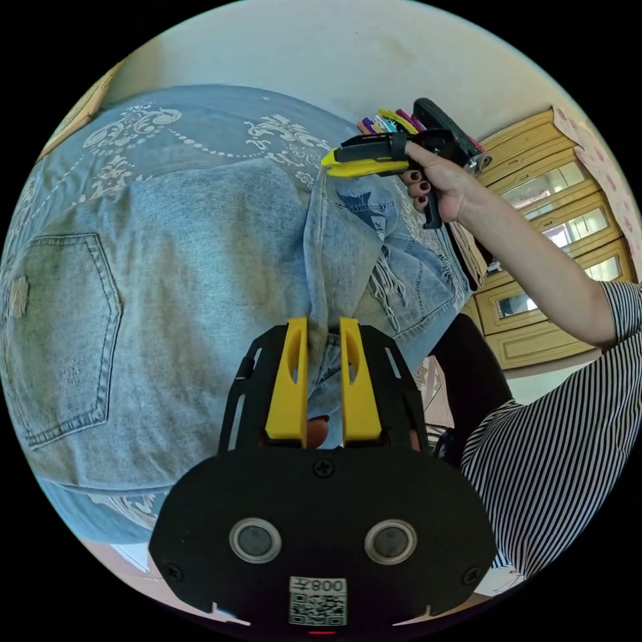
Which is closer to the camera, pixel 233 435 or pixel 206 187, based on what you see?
pixel 233 435

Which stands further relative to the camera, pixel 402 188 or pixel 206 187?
pixel 402 188

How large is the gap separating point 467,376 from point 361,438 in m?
0.527

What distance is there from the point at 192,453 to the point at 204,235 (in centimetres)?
17.6

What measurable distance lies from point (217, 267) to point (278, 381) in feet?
0.375

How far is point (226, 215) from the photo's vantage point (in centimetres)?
13.2

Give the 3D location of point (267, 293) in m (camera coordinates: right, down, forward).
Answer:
(-0.052, -0.031, 0.168)

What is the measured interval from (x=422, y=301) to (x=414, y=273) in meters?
0.057

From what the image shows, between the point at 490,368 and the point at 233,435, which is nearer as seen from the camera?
the point at 233,435

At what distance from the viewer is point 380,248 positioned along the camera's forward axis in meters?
0.277

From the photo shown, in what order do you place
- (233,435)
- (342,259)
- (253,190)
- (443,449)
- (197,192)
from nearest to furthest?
(233,435) < (197,192) < (253,190) < (342,259) < (443,449)

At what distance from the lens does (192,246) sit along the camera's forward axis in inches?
4.92

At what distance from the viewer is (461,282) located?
0.559m

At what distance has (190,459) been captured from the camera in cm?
10.1

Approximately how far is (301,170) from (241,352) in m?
0.323

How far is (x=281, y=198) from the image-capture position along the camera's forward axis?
0.162 m

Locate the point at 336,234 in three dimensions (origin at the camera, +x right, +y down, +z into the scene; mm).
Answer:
(15, -111, 209)

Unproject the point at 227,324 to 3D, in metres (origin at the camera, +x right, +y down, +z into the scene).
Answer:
(-0.080, -0.002, 0.143)

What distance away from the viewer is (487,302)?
1.165m

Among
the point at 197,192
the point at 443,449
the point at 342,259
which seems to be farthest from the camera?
the point at 443,449

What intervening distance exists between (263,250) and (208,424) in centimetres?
15.9

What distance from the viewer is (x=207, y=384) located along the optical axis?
12.7 centimetres

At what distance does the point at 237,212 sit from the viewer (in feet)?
0.451
